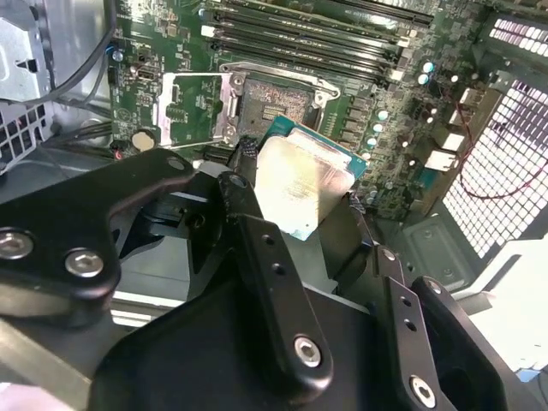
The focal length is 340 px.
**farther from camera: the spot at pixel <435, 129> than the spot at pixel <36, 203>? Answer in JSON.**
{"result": true}

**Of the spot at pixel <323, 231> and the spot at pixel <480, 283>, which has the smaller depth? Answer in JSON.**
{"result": "spot at pixel <323, 231>"}

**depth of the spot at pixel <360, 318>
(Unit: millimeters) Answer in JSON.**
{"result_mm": 87}

